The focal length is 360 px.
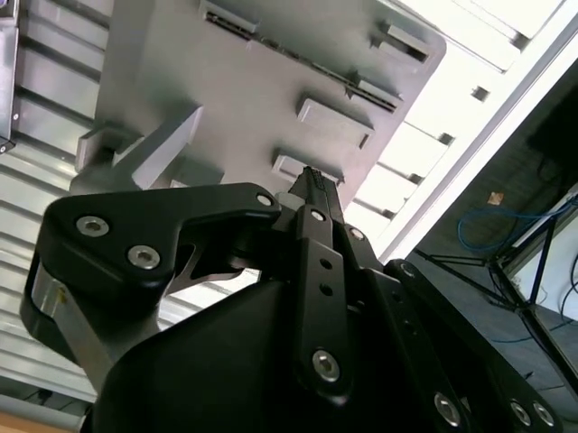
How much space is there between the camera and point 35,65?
266 mm

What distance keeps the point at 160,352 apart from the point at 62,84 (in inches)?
11.33

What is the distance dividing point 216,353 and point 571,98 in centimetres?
132.8

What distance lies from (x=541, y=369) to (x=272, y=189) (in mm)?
2017

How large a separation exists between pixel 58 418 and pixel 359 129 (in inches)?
38.07

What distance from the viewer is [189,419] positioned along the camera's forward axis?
0.175 feet

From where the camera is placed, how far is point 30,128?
292 mm

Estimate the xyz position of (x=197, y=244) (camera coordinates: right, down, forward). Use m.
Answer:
(-0.026, 0.009, 0.101)

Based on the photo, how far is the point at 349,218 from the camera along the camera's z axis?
0.323 meters

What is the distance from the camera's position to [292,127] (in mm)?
274

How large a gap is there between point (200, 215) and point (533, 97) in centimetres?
27.6

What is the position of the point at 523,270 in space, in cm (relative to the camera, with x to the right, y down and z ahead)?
(79.4, 19.1, 119.4)

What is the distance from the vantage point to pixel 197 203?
0.100 metres

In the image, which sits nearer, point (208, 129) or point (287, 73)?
point (287, 73)

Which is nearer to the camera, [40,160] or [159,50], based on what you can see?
[159,50]

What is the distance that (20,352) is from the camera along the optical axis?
1.473 ft

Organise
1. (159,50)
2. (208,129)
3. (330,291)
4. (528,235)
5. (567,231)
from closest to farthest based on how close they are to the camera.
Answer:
(330,291)
(159,50)
(208,129)
(528,235)
(567,231)

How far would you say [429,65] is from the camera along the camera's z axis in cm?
24.7

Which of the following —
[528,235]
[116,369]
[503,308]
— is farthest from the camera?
[503,308]

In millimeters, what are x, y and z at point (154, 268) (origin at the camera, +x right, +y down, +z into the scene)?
(-28, 11, 74)

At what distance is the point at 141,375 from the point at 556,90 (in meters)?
1.309

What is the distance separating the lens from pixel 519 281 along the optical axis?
1.218 meters

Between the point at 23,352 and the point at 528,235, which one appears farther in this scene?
the point at 528,235
